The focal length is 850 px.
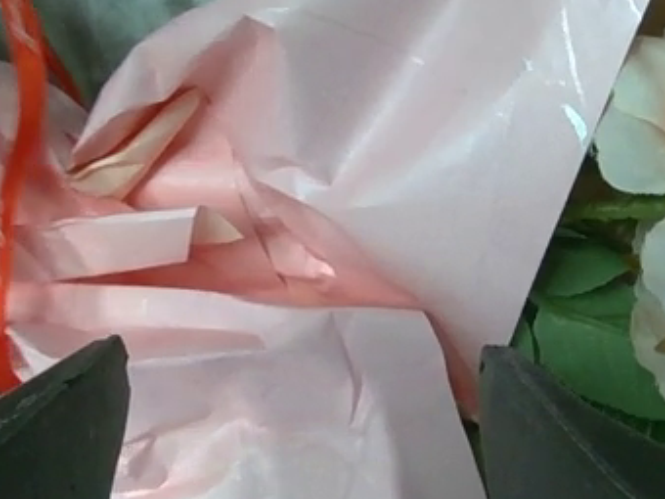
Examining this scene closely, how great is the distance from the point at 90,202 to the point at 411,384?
8.9cm

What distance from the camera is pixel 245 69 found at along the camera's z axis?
0.18 meters

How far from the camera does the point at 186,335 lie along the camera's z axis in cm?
19.2

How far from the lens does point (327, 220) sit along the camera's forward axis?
180 millimetres

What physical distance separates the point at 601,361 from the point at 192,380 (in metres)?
0.09

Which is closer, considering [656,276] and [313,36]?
[656,276]

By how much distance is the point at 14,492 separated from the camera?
0.10 meters

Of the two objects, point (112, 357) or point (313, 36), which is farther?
point (313, 36)

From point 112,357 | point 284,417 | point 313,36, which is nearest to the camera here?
point 112,357

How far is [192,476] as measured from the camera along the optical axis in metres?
0.20

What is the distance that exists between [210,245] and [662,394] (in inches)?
4.22

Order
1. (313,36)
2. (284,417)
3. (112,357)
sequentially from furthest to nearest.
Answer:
(284,417) → (313,36) → (112,357)

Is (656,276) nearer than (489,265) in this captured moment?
Yes

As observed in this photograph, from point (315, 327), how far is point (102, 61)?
11.4 cm

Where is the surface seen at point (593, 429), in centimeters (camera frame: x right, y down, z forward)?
(3.1, 2.1, 10.0)

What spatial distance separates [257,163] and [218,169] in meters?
0.02

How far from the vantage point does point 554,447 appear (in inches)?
3.86

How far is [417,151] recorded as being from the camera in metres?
0.17

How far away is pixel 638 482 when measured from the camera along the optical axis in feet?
0.27

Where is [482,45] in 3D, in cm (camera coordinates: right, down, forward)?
(2.8, -3.7, 15.7)

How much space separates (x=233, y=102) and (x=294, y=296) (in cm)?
4.6

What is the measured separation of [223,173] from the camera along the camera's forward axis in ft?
0.67

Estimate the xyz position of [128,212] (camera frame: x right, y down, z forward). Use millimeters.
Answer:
(-49, -9, 204)
